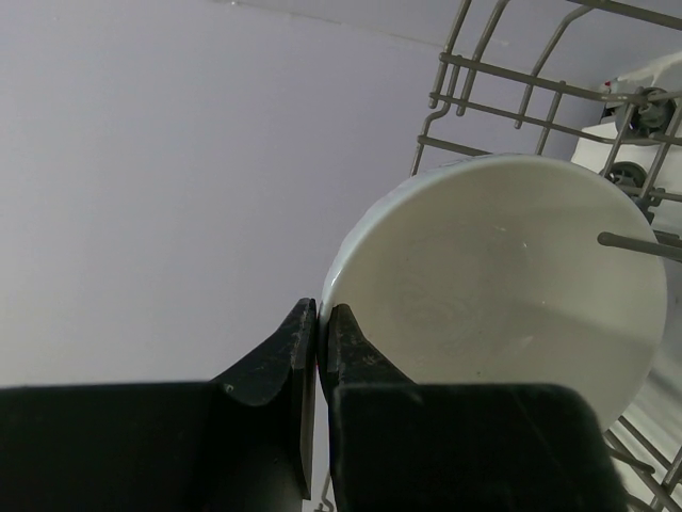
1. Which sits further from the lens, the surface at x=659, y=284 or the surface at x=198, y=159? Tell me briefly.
The surface at x=198, y=159 is further away.
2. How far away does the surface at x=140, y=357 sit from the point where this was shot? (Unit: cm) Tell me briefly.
Estimated at 47.6 cm.
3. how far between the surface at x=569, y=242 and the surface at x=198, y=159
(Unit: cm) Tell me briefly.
Close to 37.1 cm.
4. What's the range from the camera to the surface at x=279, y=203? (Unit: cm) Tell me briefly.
43.3 cm.
